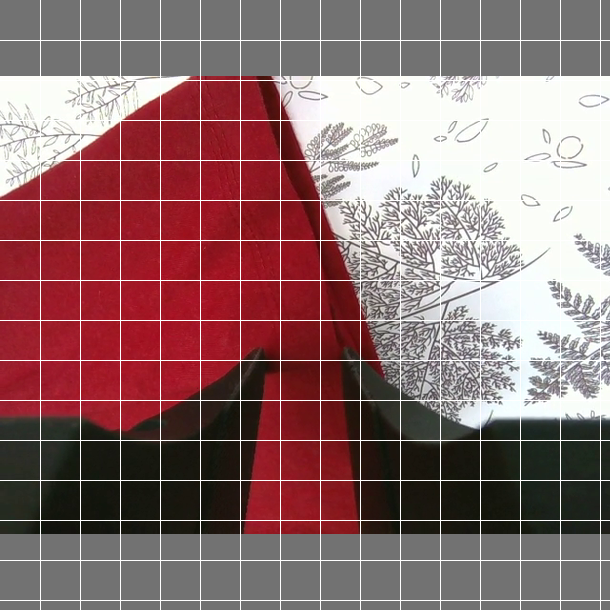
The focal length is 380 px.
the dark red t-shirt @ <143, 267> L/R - Left
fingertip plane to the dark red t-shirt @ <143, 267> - 3.9 cm
